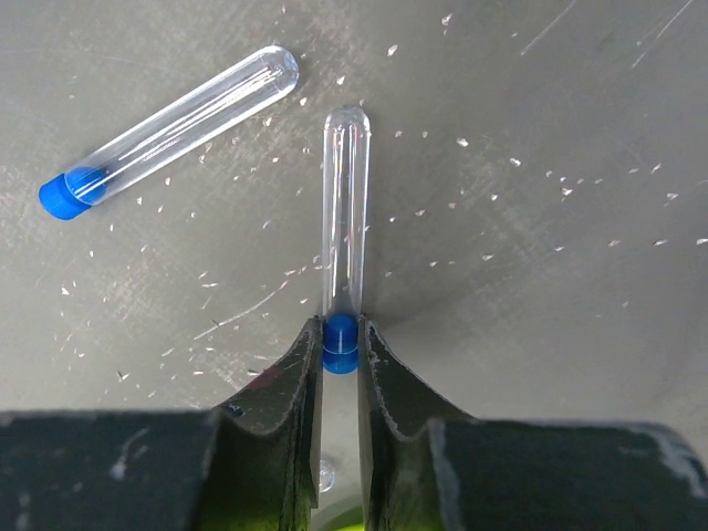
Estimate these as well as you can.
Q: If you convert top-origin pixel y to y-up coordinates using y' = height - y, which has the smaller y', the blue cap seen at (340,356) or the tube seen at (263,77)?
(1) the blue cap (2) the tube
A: (1) the blue cap
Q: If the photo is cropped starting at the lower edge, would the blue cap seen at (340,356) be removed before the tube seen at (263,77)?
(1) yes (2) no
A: (1) yes
